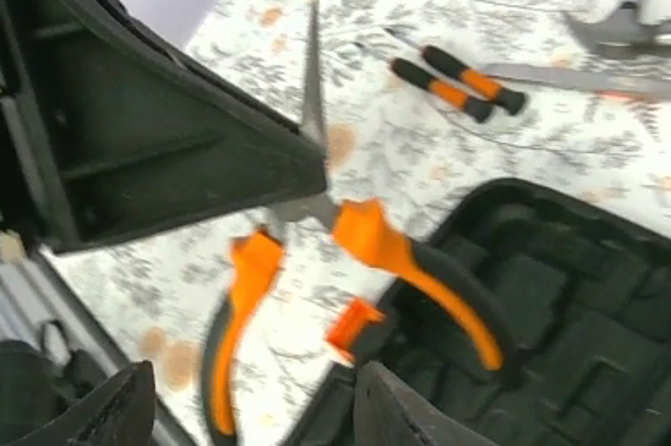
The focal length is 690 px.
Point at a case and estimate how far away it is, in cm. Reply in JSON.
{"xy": [627, 381], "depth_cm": 32.4}
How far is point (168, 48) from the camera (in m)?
0.212
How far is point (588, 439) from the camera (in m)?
0.328
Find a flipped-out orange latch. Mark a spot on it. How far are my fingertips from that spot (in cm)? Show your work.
Where the fingertips would meet: at (252, 380), depth ≈ 14.9 cm
Flipped-out orange latch: at (361, 312), depth ≈ 44.5 cm
Ahead = object depth - fingertip depth = 44.5 - 14.9 = 29.6 cm
Right of the fingertips ≈ 6.9 cm
Down from the fingertips ≈ -0.6 cm
Straight-line distance = √(ahead² + right² + down²) = √(29.6² + 6.9² + (-0.6)²) = 30.4 cm
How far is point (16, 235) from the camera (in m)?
0.192
